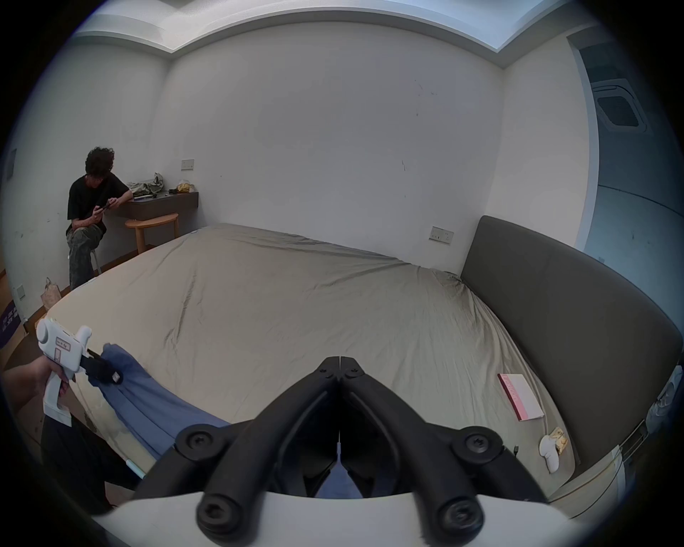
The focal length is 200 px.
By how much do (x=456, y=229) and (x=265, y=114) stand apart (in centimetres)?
163.0

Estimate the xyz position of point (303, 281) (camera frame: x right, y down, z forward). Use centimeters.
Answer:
(-17.0, 3.5, 87.2)

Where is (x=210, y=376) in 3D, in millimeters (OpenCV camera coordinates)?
(-313, 242, 373)

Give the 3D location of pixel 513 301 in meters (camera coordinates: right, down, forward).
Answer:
(0.848, 0.135, 0.762)

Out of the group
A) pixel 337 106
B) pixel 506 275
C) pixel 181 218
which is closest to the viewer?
pixel 506 275

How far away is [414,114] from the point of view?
1.016 m

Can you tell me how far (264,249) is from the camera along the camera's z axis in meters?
1.113

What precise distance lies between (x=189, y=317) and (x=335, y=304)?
0.526 m

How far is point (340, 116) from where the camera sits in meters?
1.084

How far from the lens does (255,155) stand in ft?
4.077

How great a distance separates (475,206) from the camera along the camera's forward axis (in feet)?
3.939

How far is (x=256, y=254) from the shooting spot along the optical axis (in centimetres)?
103.0

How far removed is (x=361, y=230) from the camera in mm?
1387

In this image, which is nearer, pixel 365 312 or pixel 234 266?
pixel 365 312

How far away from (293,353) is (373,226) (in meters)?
1.071

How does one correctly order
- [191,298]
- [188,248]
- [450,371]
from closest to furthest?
1. [450,371]
2. [191,298]
3. [188,248]

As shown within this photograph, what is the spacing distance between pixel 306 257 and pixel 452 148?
1217 mm

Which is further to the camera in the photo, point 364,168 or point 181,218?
point 181,218

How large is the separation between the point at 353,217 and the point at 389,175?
38.0cm

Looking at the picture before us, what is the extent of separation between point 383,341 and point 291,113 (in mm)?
1504

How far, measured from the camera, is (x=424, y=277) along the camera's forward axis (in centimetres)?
121.0

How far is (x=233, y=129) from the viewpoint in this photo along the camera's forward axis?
1.160 meters

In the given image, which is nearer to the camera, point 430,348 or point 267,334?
point 267,334
